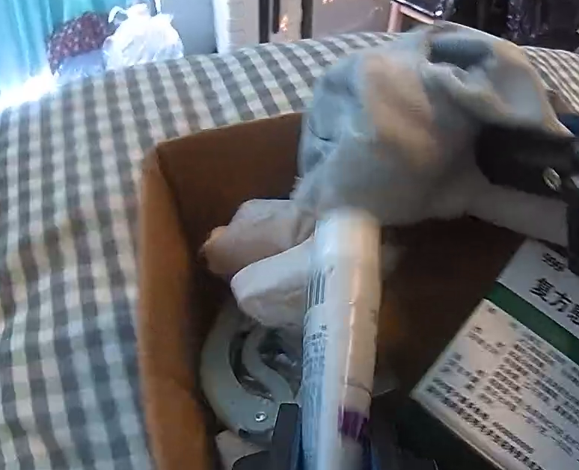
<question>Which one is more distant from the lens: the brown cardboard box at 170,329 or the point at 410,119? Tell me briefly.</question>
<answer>The brown cardboard box.</answer>
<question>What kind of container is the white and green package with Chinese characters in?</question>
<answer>Box</answer>
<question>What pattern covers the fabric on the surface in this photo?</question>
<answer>Checkered</answer>
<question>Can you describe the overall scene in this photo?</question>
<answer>An open cardboard box sits on a checkered cloth and holds a white tube, some pale fabric items and a white and green package with Chinese text. A greyish, blurry cloth item is at the top of the box beside a dark gripper part. In the background there is a white plastic bag and a bright teal area.</answer>
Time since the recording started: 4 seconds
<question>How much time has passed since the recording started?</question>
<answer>4 seconds</answer>
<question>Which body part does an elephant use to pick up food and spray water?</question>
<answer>An elephant uses its trunk.</answer>
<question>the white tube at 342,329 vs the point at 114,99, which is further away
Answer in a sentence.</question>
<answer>The farther one is the point at 114,99.</answer>
